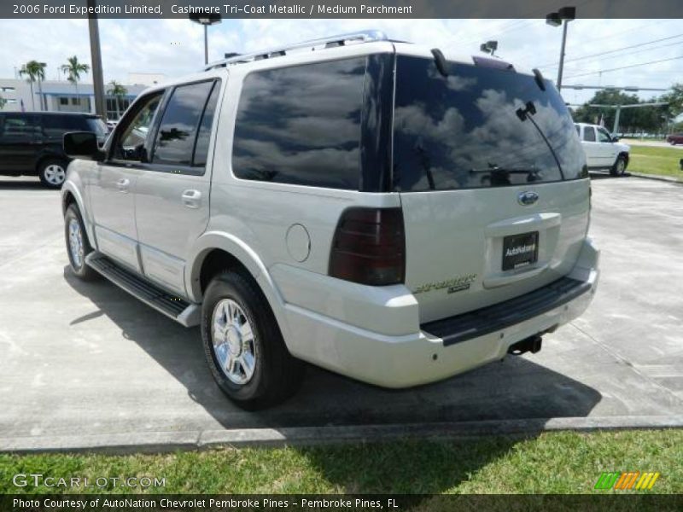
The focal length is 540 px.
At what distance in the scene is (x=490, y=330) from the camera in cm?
273

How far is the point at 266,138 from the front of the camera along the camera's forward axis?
294cm

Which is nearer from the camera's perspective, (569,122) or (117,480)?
(117,480)

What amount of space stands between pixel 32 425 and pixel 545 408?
10.1ft

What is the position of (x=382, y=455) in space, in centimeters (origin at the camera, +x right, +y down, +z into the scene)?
(21, 103, 278)

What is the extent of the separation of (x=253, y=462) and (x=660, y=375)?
2946 millimetres

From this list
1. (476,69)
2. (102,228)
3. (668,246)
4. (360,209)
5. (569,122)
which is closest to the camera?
(360,209)

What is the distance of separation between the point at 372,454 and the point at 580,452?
3.65 ft

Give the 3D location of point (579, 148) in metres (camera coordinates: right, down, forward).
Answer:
(1.57, -0.71, 3.54)

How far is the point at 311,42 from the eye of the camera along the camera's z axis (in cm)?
297

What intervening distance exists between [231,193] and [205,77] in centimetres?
103

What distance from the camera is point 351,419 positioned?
3.24 metres

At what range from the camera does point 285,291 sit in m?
2.74

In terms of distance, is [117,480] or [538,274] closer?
[117,480]

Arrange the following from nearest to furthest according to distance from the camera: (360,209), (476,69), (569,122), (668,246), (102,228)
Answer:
1. (360,209)
2. (476,69)
3. (569,122)
4. (102,228)
5. (668,246)

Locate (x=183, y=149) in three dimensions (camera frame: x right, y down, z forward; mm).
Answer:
(-1069, -722, 3643)

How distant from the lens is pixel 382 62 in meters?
2.46

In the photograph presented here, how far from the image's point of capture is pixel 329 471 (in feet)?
8.78

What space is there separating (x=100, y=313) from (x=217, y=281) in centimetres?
224

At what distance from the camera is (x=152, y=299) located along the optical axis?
402 cm

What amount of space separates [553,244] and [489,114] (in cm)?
91

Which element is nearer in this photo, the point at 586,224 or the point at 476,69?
the point at 476,69

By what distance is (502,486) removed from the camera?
8.51 ft
